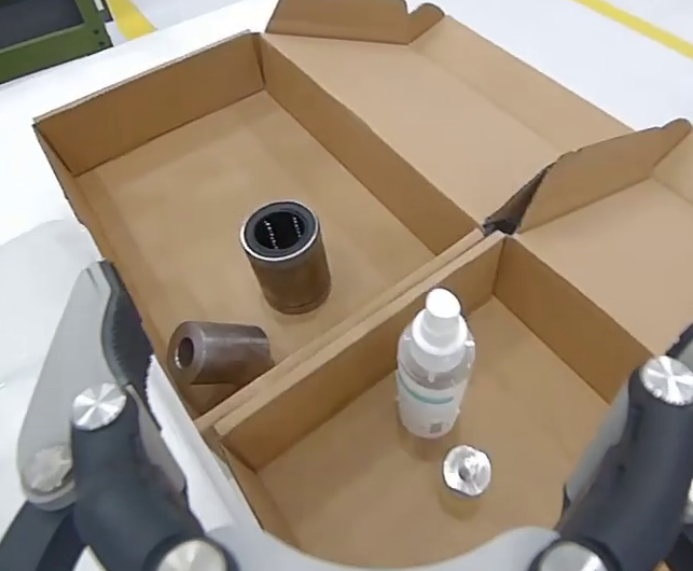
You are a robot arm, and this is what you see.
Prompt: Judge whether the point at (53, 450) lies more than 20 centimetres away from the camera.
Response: Nope.

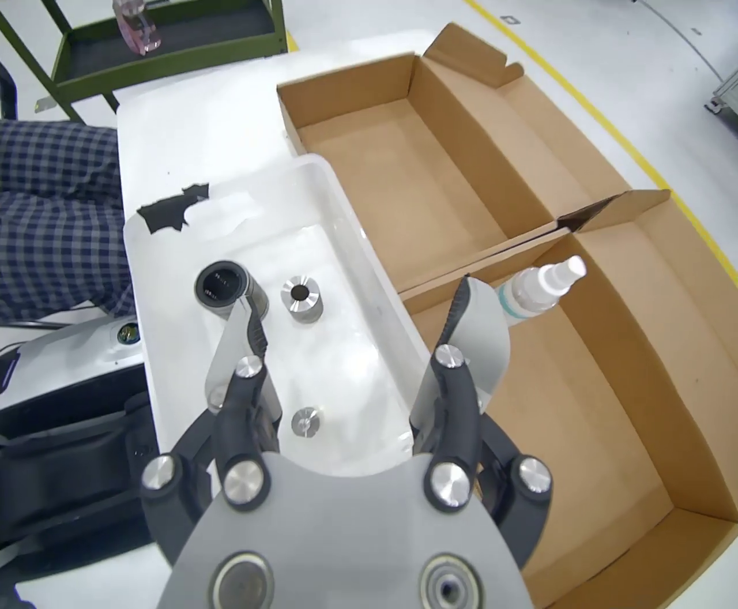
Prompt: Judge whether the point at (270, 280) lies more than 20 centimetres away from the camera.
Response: Yep.

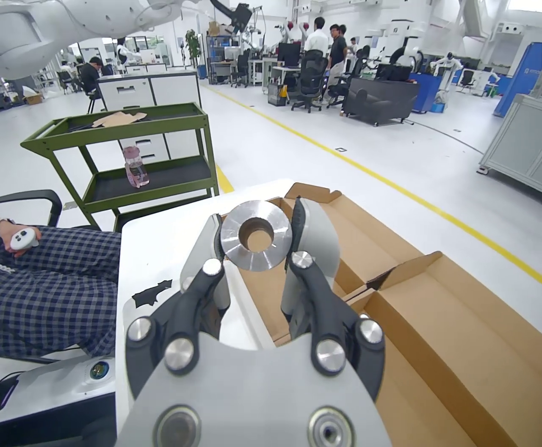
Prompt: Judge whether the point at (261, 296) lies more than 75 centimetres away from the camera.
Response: Nope.

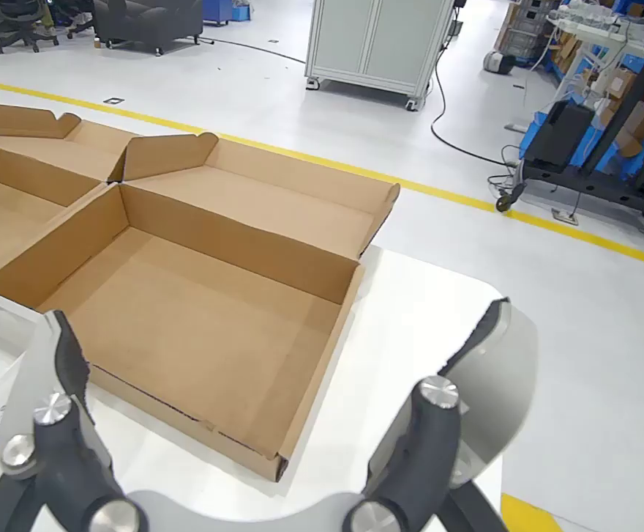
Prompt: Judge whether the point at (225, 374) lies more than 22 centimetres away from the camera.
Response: Yep.

